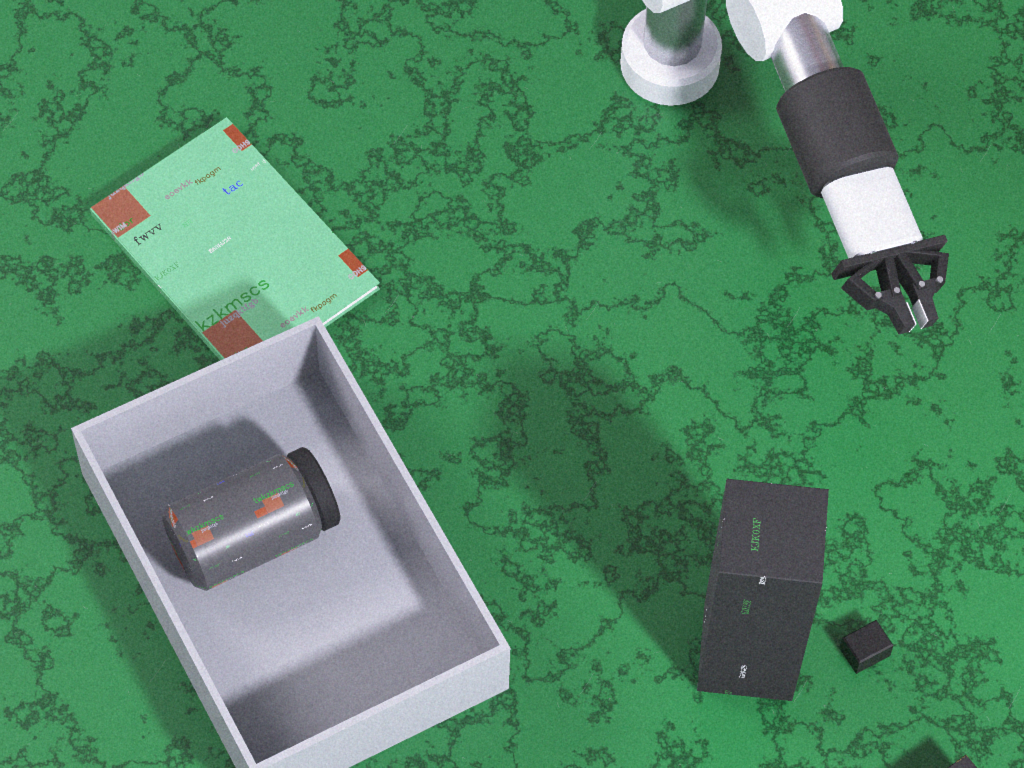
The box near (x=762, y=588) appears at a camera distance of 2.04 m.
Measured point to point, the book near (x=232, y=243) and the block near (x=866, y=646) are 0.58 m apart.
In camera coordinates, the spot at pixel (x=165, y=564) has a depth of 2.25 m.
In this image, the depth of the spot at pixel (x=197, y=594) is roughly 2.24 m.
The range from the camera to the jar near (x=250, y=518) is 2.19 m.
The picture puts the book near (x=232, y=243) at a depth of 2.37 m.
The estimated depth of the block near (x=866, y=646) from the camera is 2.21 m.
